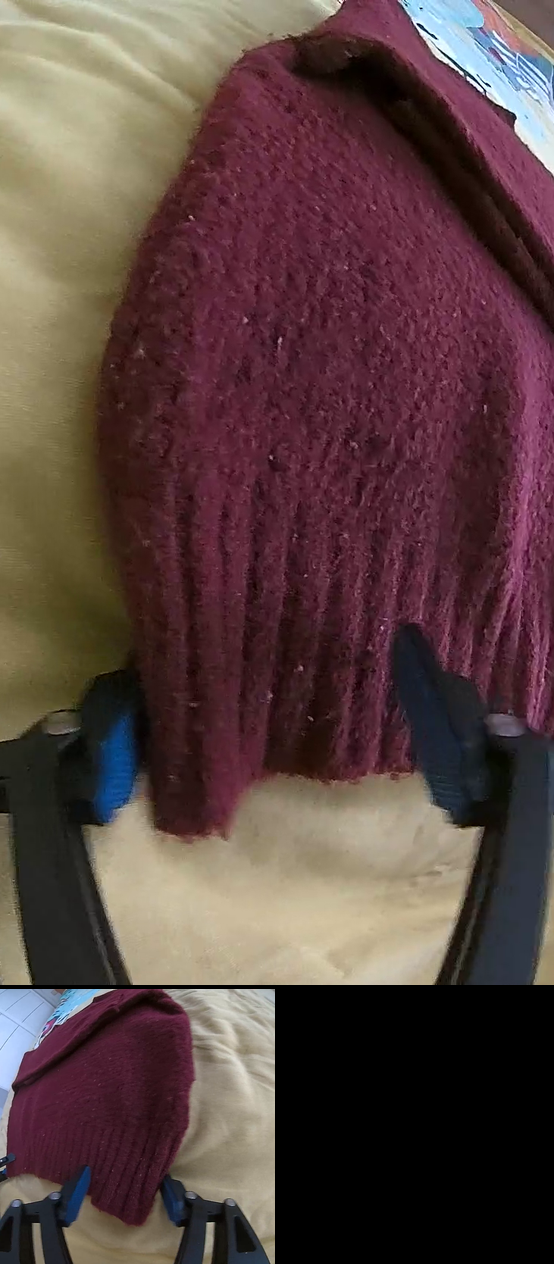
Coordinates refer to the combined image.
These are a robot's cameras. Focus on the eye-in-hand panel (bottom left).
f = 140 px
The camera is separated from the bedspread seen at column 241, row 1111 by 9 cm.
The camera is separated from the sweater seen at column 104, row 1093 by 14 cm.
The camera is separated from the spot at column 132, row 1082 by 12 cm.
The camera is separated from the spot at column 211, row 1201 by 7 cm.
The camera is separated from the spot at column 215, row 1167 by 9 cm.
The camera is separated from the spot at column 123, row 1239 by 10 cm.
